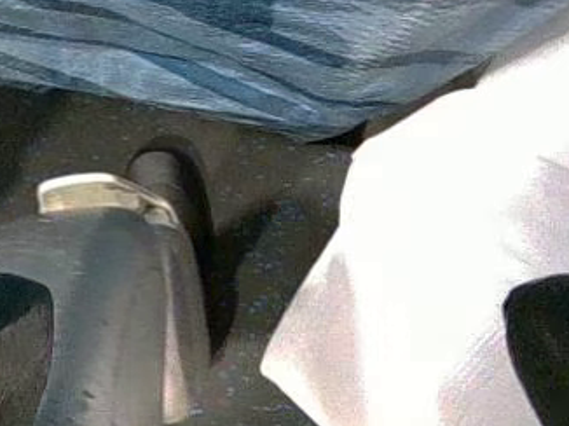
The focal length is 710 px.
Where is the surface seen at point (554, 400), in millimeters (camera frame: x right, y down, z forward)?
(35, 25, 99)

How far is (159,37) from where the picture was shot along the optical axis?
246 mm

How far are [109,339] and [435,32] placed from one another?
13.9cm

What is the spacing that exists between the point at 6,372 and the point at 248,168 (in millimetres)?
503

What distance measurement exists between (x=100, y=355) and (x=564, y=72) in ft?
0.639

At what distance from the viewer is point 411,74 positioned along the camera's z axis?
0.261 meters

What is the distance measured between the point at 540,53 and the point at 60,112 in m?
0.400

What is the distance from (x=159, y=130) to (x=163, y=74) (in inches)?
10.61

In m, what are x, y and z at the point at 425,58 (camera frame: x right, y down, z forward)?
(0.047, -0.052, 0.247)

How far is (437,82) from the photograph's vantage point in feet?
0.931

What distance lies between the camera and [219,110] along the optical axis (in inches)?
13.00

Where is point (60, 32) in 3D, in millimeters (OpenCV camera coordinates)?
(-84, -67, 254)

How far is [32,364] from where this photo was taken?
0.288 feet

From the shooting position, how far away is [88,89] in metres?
0.322

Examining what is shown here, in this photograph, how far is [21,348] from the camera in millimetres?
83

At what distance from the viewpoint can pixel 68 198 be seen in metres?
0.268

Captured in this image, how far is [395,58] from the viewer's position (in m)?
0.236

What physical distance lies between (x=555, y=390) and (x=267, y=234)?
1.618 ft
